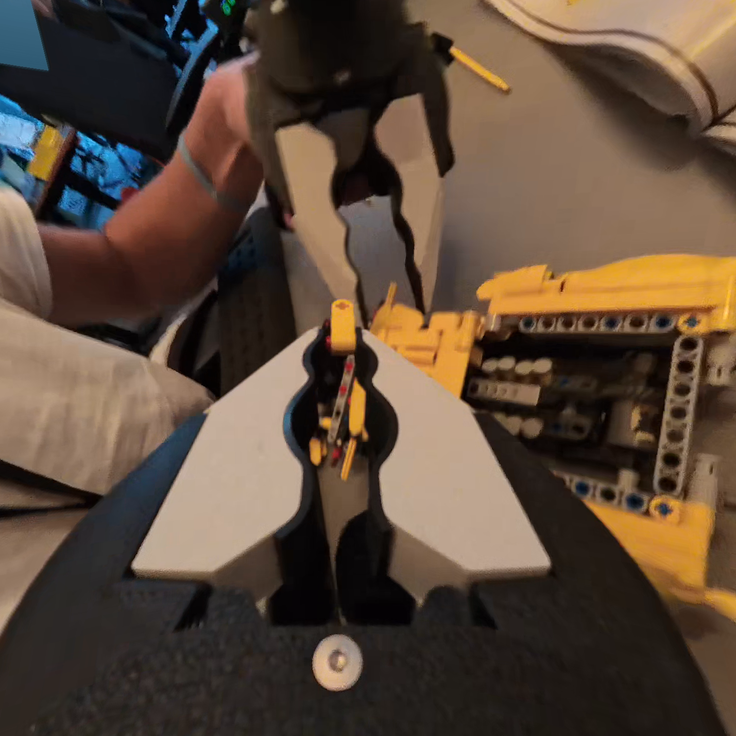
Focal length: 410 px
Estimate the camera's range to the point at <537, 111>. about 0.27 meters
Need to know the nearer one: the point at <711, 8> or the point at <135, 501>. the point at <135, 501>
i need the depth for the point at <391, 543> about 0.07 meters
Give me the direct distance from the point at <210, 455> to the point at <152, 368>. about 0.33 meters
